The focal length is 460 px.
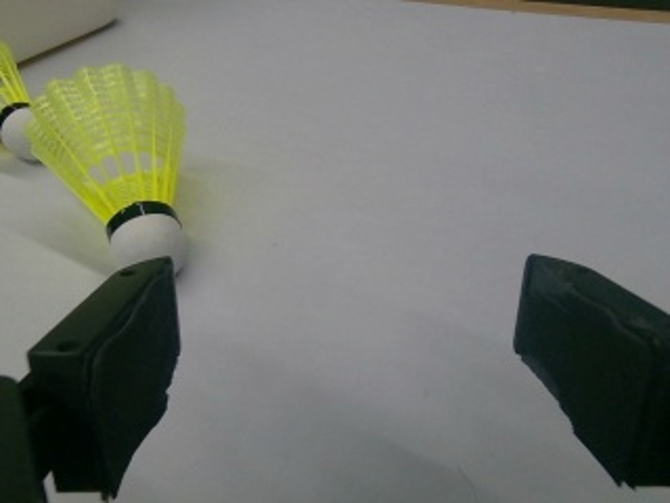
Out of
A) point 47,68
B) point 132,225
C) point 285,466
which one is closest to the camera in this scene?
point 285,466

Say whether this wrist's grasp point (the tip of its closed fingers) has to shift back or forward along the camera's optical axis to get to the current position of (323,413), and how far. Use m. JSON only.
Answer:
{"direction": "forward", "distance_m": 0.021}

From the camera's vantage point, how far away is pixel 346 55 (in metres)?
0.321

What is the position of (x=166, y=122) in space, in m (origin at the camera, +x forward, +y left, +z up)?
(0.184, 0.070, 0.053)

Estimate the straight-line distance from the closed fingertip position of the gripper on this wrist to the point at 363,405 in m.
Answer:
0.046

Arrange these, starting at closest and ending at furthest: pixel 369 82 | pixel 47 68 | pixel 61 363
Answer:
1. pixel 61 363
2. pixel 369 82
3. pixel 47 68

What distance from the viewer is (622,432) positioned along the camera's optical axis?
0.232 feet

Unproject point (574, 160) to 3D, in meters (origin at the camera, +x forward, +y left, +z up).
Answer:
(0.222, -0.114, 0.043)

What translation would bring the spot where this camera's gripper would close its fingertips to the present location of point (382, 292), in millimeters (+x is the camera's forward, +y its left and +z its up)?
(54, -14, -8)

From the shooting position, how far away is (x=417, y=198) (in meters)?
0.204

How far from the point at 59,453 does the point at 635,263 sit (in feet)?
0.620

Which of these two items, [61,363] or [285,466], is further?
[285,466]

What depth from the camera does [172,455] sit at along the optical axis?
125 mm

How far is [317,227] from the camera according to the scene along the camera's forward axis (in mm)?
192

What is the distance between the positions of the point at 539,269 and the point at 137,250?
0.127 m

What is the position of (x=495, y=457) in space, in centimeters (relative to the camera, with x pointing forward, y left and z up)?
(12.5, -4.3, -5.6)

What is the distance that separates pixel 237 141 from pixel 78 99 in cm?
8.9

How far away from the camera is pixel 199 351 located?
0.491ft

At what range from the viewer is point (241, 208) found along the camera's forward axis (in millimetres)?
202

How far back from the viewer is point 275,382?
14.1 centimetres

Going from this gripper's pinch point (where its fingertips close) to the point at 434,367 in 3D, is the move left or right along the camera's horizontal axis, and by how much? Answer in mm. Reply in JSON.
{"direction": "right", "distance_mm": 29}

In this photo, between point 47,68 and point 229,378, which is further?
point 47,68

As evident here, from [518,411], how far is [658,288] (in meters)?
0.076

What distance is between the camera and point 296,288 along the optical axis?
0.552 feet

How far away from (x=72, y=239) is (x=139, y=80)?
0.074 m

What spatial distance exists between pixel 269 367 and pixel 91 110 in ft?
0.382
